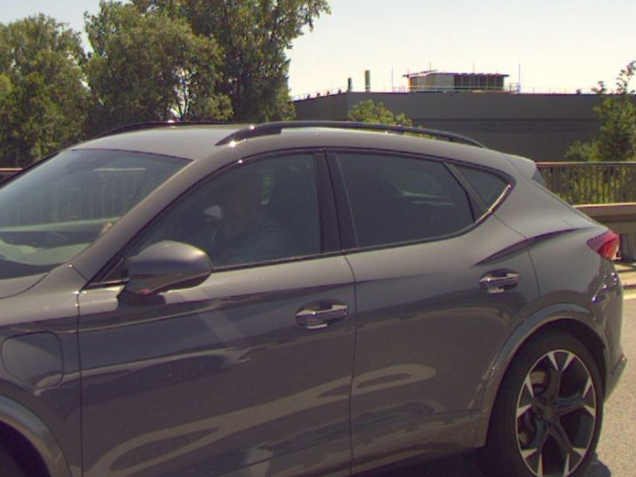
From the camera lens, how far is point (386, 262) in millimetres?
3509

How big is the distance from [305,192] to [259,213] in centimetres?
48

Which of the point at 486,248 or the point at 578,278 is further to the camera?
the point at 578,278

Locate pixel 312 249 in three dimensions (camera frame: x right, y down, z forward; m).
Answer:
(-0.04, 0.04, 3.69)

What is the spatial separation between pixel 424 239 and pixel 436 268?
0.42 ft

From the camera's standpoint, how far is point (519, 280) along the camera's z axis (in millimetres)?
3979

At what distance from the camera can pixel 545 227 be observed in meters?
4.22

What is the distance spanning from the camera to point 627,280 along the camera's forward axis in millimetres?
4448

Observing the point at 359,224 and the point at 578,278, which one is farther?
the point at 578,278

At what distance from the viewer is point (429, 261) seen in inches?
144

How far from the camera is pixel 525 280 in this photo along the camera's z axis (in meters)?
3.97

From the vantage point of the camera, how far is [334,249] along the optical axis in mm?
3792

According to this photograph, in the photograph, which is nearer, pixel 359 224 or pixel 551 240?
pixel 359 224

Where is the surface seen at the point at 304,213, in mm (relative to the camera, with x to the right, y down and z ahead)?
(-68, -108, 3898)

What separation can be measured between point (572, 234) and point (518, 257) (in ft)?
1.50

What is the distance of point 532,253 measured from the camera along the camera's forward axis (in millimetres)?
4088

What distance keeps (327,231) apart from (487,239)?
25.9 inches

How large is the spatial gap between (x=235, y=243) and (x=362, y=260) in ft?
1.82

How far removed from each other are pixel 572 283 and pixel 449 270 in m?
0.73

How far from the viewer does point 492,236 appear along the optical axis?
13.0 ft

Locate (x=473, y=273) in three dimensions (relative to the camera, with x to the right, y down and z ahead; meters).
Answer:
(0.60, 0.12, 3.81)
